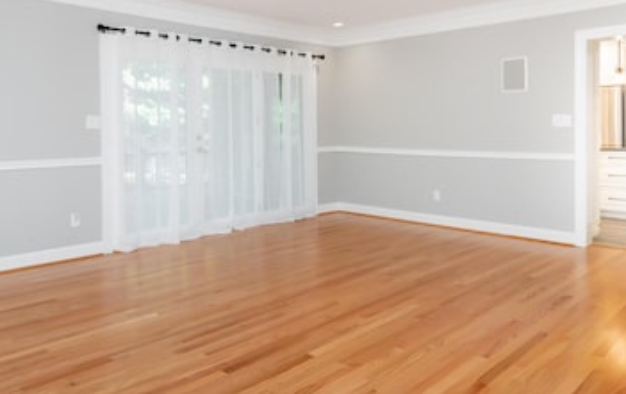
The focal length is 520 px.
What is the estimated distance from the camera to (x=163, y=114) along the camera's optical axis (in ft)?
18.2

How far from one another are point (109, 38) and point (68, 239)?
79.7 inches

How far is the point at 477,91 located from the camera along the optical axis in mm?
6123

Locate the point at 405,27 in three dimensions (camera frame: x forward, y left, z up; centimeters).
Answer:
(662, -120, 221)

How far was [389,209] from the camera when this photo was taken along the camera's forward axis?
7219 millimetres

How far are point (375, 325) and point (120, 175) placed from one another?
10.5ft

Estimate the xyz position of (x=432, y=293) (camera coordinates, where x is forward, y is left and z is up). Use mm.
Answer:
(4018, -887, -701)

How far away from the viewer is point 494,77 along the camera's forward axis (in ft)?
19.5

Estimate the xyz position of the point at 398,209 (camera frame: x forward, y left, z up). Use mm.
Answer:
(7105, -1141, -144)

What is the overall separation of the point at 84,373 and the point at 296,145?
458 cm

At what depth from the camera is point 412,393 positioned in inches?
101

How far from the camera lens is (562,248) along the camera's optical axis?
17.8ft

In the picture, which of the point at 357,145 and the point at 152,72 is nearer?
the point at 152,72

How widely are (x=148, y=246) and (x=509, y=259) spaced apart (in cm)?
359

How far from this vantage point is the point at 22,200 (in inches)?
188

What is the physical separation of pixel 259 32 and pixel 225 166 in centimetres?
176

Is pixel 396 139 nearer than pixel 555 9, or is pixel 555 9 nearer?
pixel 555 9

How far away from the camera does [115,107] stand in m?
5.21

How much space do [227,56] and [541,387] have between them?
479 cm

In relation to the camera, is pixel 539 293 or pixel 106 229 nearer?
pixel 539 293

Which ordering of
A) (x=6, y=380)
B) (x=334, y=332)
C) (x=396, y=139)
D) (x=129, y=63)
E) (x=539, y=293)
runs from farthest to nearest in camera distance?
(x=396, y=139) → (x=129, y=63) → (x=539, y=293) → (x=334, y=332) → (x=6, y=380)

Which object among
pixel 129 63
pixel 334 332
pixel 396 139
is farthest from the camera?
pixel 396 139

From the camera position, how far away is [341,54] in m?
7.52
